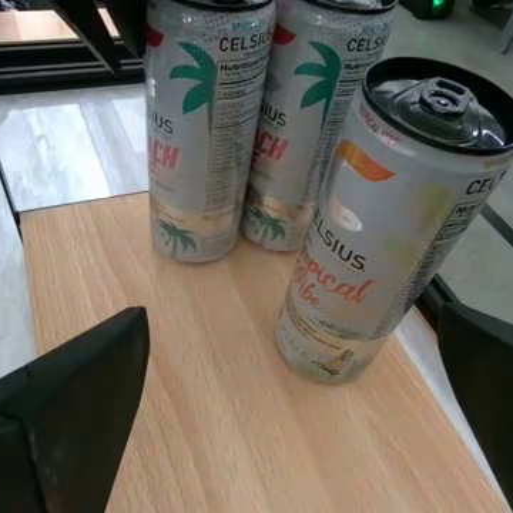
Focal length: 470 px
1. what's the forward distance to the light wooden strip at pixel (258,441) from the fingertips along the approach axis
I'd say 0.086 m.
2. How far in the gripper's pointing direction does the silver can at pixel (331,33) lie beyond the fingertips?
0.128 m.
3. Compute the lateral displacement of the light wooden strip at pixel (258,441) from the center of the fingertips.
Probably 0.007 m left.
